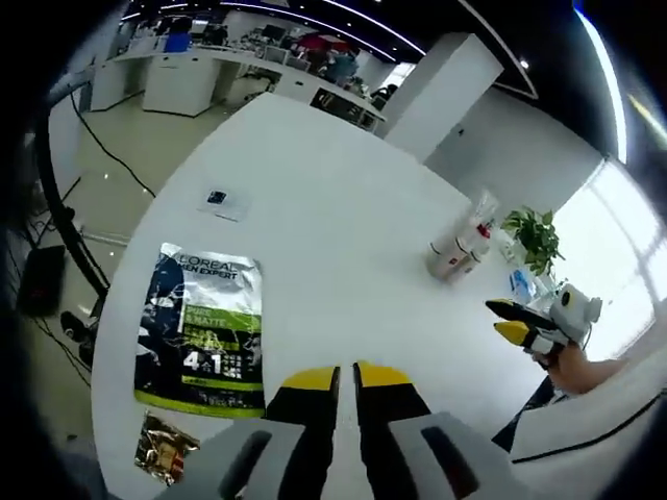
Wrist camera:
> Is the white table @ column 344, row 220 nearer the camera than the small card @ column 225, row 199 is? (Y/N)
N.
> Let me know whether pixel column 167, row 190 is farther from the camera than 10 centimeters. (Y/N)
Y.
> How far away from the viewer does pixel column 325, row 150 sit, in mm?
510 millimeters.
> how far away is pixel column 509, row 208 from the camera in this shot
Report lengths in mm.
2076 millimeters.
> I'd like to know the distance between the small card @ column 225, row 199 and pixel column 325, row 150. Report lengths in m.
0.345 meters.
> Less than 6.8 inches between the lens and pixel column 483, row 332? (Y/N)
N.
